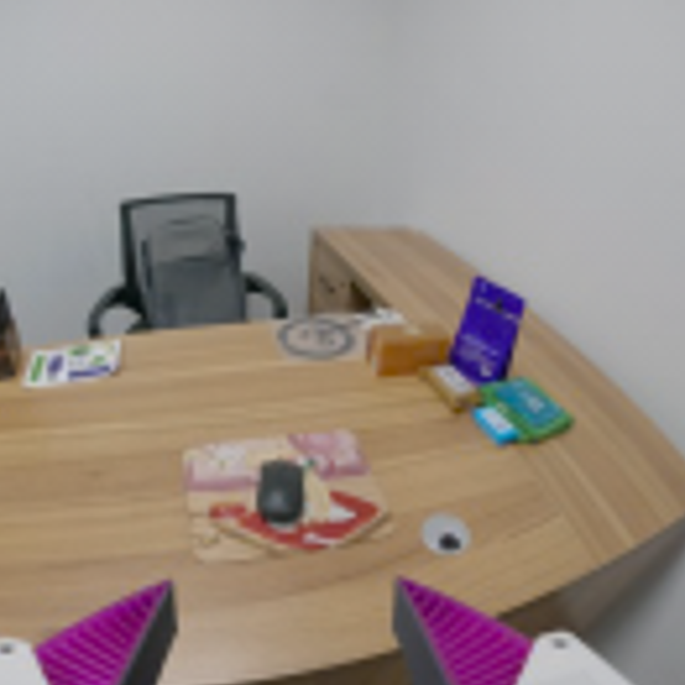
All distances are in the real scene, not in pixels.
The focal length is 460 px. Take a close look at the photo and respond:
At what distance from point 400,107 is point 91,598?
82.63 inches

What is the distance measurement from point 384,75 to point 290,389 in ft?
5.61

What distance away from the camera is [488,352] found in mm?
869

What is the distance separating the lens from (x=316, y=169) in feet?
6.43

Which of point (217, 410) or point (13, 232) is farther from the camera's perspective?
point (13, 232)

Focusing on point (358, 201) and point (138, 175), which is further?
point (358, 201)

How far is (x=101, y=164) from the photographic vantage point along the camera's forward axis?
1.61 meters

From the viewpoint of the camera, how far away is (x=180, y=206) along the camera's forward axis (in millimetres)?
1515

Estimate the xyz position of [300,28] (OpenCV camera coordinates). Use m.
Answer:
(-0.125, -1.369, 1.608)

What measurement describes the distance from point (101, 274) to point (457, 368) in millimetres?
1623

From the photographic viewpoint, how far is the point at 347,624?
1.404 feet

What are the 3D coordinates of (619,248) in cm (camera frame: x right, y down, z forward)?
(69.6, -26.2, 97.2)

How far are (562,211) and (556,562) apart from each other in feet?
3.16

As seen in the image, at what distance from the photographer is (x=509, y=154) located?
4.276 feet

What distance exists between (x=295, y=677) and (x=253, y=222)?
1862 mm

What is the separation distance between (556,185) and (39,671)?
1384mm

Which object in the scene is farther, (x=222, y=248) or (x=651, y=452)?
(x=222, y=248)

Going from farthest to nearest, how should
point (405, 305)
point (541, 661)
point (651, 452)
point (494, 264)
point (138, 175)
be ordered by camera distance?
point (138, 175)
point (494, 264)
point (405, 305)
point (651, 452)
point (541, 661)

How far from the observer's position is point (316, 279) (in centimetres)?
175.4

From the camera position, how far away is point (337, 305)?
1.56 metres

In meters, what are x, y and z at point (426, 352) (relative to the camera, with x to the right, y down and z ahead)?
(0.162, 0.017, 0.878)

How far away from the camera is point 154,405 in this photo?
70.9 centimetres

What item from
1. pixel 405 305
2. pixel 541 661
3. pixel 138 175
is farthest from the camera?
pixel 138 175
